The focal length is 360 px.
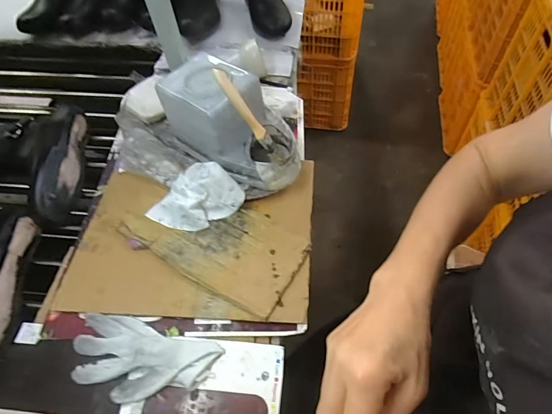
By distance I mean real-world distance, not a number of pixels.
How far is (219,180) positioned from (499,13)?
1189mm

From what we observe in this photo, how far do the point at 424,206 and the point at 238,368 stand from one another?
0.898ft

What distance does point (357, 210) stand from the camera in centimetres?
137.4

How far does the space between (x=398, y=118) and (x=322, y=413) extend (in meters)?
1.658

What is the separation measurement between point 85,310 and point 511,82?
1206mm

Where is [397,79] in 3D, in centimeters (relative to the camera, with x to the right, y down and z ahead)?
(60.9, -63.3, 176.0)

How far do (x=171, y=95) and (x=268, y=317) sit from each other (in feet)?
1.031

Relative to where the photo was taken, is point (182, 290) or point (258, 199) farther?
point (258, 199)

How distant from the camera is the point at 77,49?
2.800ft

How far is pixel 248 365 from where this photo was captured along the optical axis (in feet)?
1.358

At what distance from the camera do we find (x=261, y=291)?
17.72 inches

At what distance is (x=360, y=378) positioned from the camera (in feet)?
0.800

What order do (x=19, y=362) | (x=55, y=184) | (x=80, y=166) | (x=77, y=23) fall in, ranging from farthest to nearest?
1. (x=77, y=23)
2. (x=80, y=166)
3. (x=55, y=184)
4. (x=19, y=362)

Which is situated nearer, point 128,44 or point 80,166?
point 80,166

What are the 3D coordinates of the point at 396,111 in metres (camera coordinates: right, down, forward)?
(0.588, -0.463, 1.718)

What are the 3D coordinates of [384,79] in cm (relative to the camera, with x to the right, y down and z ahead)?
(52.8, -61.9, 171.8)

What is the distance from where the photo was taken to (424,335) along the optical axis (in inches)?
10.58

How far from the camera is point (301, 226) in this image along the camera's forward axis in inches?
19.89

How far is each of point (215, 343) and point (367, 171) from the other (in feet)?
3.862

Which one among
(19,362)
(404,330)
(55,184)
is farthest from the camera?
(55,184)

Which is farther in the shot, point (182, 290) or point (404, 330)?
point (182, 290)

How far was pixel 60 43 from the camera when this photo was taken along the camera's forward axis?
84.8 centimetres

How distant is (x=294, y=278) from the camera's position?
1.508ft
